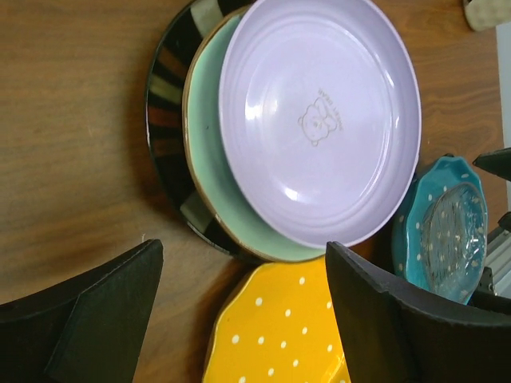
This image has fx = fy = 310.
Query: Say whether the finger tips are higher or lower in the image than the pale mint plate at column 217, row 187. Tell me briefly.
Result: In the image, the finger tips appear lower than the pale mint plate at column 217, row 187.
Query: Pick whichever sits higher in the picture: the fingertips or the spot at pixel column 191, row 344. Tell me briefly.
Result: The fingertips are higher in the picture.
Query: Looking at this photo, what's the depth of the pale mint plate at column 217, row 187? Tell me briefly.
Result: I'd estimate 19.8 cm.
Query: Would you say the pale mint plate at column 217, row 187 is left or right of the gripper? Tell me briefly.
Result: left
